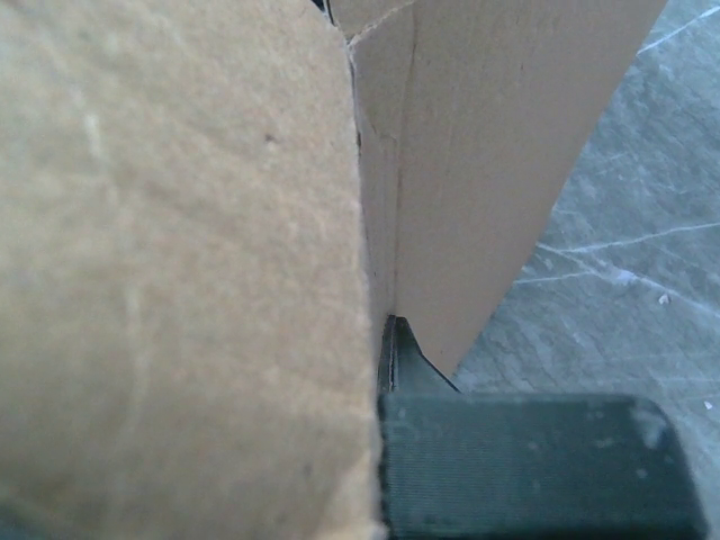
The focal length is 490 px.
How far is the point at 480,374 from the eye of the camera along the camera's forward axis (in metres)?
0.334

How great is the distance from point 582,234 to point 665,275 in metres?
0.067

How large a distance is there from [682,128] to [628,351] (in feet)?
0.669

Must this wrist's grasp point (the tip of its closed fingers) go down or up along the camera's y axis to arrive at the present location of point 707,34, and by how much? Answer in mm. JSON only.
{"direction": "up", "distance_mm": 236}

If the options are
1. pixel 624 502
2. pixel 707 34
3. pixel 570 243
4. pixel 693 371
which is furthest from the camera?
pixel 707 34

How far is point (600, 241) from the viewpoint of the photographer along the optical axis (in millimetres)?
359

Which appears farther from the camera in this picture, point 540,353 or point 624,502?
point 540,353

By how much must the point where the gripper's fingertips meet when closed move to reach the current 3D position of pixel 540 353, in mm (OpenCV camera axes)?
(119, 41, 184)

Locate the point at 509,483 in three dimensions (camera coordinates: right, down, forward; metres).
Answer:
(0.009, 0.013, 0.030)

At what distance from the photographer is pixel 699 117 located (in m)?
0.387

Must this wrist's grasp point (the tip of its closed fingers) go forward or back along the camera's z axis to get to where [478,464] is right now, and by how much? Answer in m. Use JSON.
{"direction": "back", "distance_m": 0.118}

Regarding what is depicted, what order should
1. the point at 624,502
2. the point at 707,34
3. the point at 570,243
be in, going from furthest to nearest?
the point at 707,34
the point at 570,243
the point at 624,502

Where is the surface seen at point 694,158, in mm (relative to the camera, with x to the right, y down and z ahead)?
(274, -92, 374)

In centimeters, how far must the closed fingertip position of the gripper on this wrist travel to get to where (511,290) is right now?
22.8

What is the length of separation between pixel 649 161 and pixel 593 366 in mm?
181

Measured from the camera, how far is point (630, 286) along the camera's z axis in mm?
342

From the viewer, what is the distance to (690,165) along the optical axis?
37.1 cm

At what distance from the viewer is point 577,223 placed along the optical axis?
0.366m

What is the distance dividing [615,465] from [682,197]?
0.416 m

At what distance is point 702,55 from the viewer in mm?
410

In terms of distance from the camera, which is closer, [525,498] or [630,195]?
[525,498]

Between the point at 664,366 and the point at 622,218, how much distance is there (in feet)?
0.380

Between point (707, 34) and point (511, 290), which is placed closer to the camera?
point (511, 290)

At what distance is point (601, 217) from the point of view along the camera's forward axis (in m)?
0.365

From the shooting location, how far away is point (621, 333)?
331 mm

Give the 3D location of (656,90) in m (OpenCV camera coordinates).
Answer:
(0.260, -0.157, 0.402)

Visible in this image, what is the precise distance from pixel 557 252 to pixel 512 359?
9.1 centimetres
